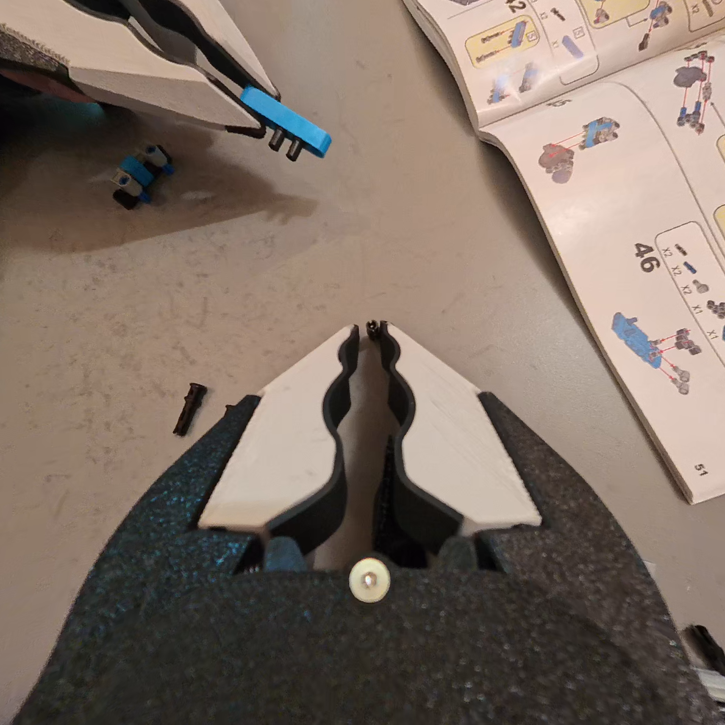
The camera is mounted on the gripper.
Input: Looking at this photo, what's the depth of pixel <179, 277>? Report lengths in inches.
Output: Around 7.1 in.
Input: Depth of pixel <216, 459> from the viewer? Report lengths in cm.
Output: Around 7.7 cm.
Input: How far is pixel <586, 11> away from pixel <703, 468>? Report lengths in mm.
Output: Around 207 mm.
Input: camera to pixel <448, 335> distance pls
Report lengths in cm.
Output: Around 14.9 cm.
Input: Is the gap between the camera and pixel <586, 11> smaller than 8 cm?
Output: Nope.
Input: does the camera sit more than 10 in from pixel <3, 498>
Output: Nope.
